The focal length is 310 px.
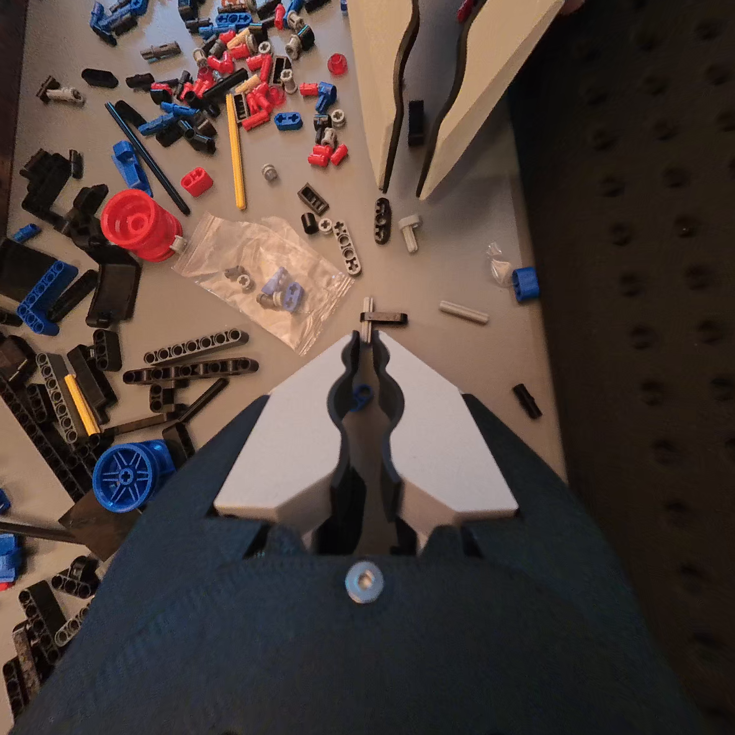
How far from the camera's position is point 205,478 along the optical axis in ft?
0.229

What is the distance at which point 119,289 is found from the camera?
0.568ft

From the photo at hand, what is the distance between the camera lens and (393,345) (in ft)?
0.393

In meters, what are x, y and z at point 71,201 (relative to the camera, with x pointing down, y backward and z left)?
(-0.101, -0.189, 0.181)

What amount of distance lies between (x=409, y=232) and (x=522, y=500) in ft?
0.424

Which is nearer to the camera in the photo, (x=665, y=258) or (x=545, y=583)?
(x=545, y=583)

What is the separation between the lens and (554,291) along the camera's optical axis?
134mm

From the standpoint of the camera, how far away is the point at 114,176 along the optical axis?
0.613ft

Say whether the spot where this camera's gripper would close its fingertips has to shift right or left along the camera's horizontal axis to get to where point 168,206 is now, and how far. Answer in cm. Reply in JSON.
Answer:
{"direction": "left", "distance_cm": 11.6}

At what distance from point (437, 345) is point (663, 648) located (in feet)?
0.449

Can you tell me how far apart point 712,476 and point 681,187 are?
11.3 centimetres

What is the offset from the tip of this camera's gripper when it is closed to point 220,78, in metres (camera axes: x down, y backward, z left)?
(-0.152, -0.027, 0.085)

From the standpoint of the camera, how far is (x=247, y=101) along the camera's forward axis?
176mm

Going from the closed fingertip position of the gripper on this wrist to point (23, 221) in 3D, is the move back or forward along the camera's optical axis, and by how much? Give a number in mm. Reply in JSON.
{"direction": "forward", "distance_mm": 41}

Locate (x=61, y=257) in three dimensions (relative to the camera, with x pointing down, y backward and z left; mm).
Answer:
(-66, -185, 184)

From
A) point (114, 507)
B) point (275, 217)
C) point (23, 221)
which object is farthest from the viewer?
point (23, 221)

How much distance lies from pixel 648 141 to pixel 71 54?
1.112 ft

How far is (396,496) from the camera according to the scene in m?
0.071

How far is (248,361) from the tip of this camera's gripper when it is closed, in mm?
61

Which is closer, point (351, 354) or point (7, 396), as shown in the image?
point (351, 354)

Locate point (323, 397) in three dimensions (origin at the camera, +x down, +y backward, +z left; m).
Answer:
(0.009, -0.094, 0.013)

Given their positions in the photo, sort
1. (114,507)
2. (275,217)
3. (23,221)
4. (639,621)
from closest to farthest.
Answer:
(639,621) → (114,507) → (275,217) → (23,221)

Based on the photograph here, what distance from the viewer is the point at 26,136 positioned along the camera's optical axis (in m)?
0.199

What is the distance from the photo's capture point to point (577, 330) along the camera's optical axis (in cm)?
12.8

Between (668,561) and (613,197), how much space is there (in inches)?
5.57

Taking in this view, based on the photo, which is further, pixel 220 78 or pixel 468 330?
pixel 220 78

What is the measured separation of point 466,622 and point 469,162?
7.32 inches
